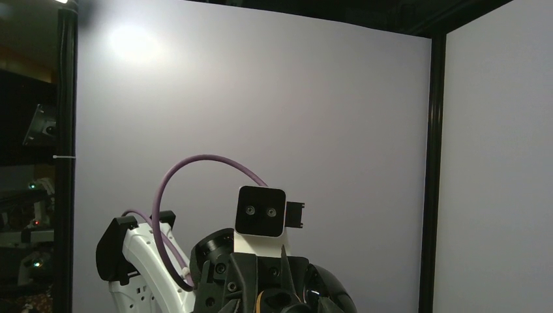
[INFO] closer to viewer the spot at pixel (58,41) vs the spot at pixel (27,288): the spot at pixel (58,41)
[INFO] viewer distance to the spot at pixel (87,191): 683mm
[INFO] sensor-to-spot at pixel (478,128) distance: 743mm
